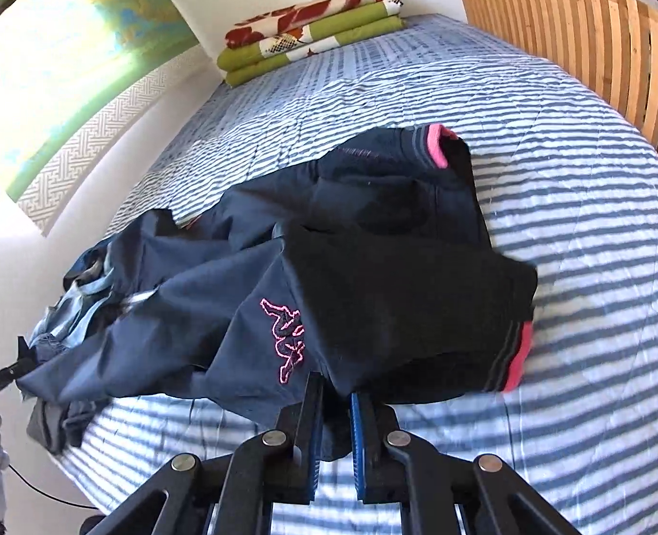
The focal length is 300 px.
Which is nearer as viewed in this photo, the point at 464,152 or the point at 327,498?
the point at 327,498

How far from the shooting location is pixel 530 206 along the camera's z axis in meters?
0.26

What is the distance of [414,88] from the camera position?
504mm

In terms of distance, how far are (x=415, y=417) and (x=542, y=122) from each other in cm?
45.1

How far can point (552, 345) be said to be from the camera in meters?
0.18

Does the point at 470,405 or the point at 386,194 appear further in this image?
the point at 386,194

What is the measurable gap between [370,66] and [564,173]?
2.113 feet

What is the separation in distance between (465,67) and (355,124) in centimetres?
33.2

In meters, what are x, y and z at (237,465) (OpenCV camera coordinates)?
(-0.023, 0.048, 0.059)

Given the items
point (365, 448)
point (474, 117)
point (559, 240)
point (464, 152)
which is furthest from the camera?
point (474, 117)

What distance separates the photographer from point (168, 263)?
0.43m

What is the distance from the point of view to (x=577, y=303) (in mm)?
191

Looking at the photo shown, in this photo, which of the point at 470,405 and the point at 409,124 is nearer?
the point at 470,405

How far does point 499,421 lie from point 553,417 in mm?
46

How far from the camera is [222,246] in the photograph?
0.37 meters

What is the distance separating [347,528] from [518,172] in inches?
16.11

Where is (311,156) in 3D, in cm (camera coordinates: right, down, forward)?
(-2.9, -18.6, 47.0)

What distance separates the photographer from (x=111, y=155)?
0.85m

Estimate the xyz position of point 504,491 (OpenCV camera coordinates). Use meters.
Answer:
(0.041, 0.050, 0.044)

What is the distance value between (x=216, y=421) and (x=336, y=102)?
62.3 centimetres

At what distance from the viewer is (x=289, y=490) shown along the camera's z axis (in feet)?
0.19

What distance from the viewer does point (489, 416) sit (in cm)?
17.9

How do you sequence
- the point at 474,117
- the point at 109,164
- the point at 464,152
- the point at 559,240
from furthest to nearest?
the point at 109,164, the point at 474,117, the point at 464,152, the point at 559,240
